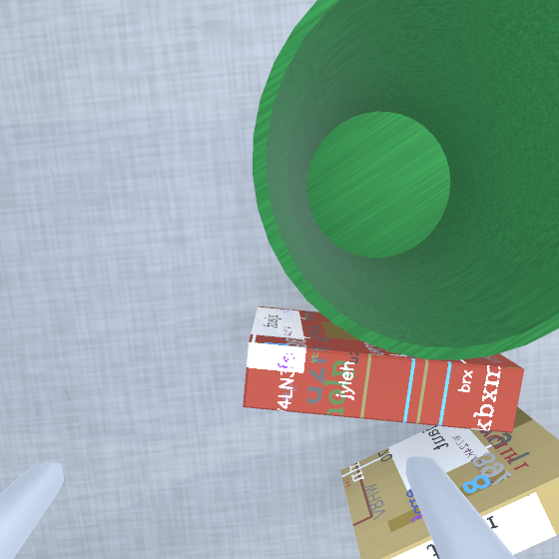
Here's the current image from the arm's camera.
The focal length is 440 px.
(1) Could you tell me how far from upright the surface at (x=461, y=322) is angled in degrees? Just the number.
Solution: 10
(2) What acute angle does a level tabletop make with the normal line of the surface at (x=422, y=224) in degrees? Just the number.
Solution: 90
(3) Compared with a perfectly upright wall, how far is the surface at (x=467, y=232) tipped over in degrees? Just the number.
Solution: 10
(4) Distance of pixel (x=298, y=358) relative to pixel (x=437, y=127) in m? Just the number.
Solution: 0.104
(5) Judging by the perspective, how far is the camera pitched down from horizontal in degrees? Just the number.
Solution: 82
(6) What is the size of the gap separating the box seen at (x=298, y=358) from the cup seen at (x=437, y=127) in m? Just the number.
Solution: 0.013
